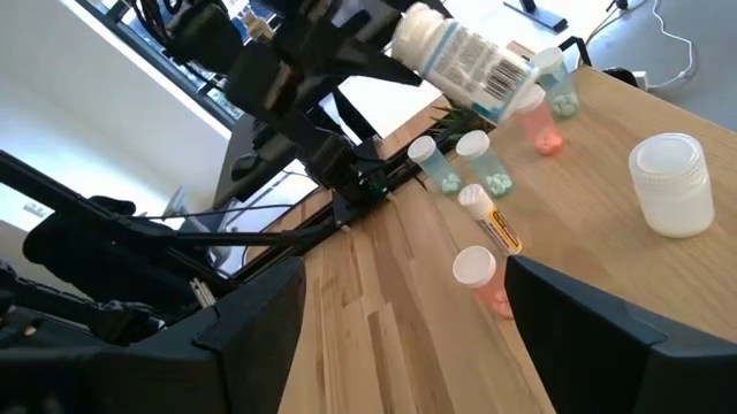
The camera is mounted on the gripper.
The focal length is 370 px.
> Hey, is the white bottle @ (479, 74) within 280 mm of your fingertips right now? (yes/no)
Yes
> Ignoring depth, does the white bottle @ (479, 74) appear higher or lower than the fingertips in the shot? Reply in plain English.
The white bottle @ (479, 74) is higher in the shot.
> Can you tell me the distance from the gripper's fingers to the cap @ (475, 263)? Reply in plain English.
Distance from the fingertips to the cap @ (475, 263): 132 mm.
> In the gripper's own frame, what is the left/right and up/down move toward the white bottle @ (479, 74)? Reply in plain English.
Shift 53 mm right and 53 mm up.
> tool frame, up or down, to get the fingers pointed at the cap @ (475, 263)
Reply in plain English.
The gripper should go down.
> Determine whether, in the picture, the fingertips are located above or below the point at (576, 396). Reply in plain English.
In the picture, the fingertips are above the point at (576, 396).
